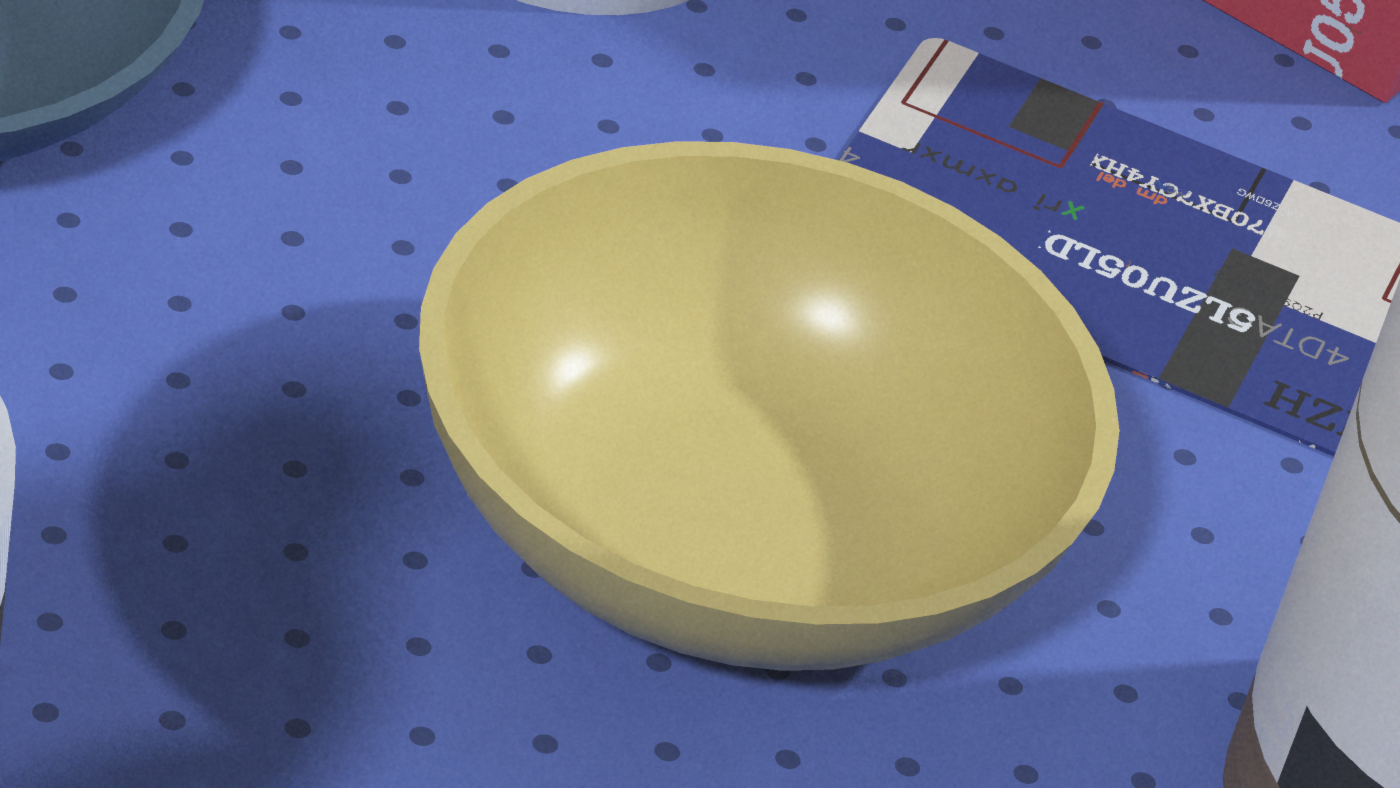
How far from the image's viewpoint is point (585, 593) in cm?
53.2

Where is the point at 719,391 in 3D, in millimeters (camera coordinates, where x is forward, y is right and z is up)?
(587, 3, 0)

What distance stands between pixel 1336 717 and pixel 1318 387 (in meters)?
0.102

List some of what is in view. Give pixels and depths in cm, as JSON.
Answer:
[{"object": "card", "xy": [1152, 237], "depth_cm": 63.2}]

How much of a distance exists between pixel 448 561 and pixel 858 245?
0.241 feet

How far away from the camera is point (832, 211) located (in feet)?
1.933

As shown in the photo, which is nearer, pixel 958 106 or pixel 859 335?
pixel 859 335

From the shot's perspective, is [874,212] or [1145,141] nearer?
[874,212]

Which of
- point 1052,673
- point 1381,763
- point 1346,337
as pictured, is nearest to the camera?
point 1381,763

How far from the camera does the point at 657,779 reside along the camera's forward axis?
0.538 metres

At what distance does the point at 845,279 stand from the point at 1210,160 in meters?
0.082

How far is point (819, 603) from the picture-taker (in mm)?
560

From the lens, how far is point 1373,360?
51.1 cm

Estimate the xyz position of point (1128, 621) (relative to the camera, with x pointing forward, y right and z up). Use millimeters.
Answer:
(574, 56, -30)

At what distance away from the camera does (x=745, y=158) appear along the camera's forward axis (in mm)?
586

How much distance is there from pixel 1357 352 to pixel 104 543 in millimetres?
182

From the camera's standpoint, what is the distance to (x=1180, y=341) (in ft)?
2.021

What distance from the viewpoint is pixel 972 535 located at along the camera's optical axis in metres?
0.568
